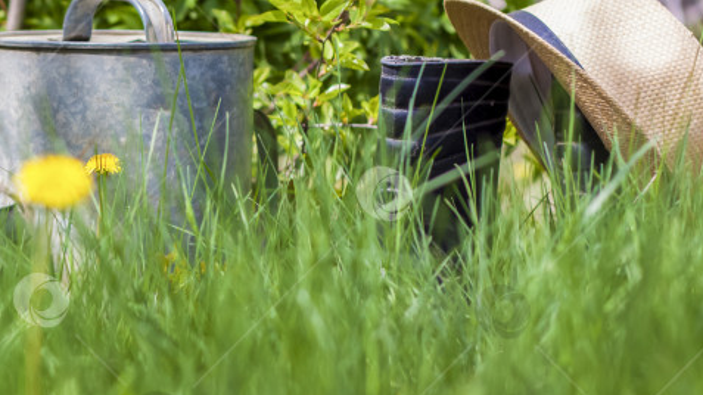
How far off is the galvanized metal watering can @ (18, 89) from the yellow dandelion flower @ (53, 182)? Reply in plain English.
I get 41 centimetres.
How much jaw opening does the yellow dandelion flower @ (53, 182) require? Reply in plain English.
I'd put it at 4 centimetres.
